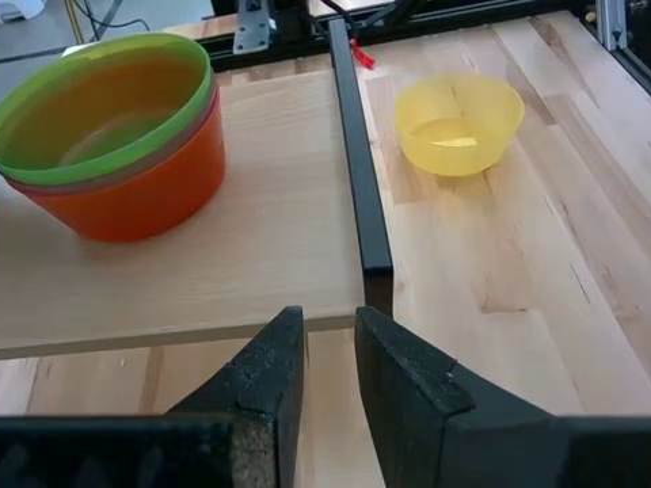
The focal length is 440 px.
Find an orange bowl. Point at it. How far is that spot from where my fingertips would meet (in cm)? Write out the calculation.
Where the fingertips would meet: at (330, 325), depth ≈ 11.0 cm
Orange bowl: at (121, 212), depth ≈ 20.6 cm
Ahead = object depth − fingertip depth = 20.6 − 11.0 = 9.6 cm
Right of the fingertips ≈ -8.9 cm
Down from the fingertips ≈ -3.6 cm
Straight-line distance = √(ahead² + right² + down²) = √(9.6² + (-8.9)² + (-3.6)²) = 13.6 cm
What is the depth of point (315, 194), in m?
0.229
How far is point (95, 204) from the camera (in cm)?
19.7
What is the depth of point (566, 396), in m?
0.284
